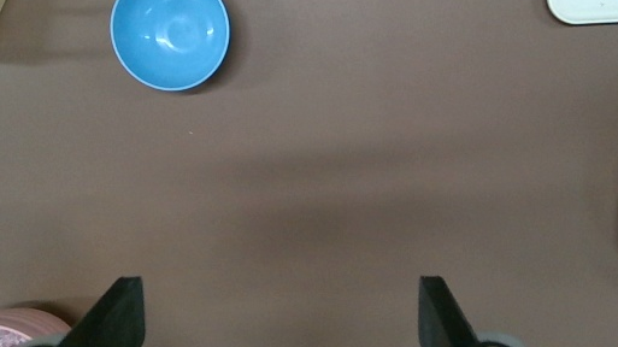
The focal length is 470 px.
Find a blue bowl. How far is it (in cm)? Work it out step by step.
Position in the image: (170, 27)
Edges: (111, 28), (229, 28)
Apparent span = 229 - 111 = 118 px
Actual span ≈ 12.9 cm
Distance = focal length * actual span / apparent span = 470 * 12.9 / 118 = 51.4 cm
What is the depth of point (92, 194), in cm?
60.0
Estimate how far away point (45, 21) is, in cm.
57.5
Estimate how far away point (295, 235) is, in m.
0.592
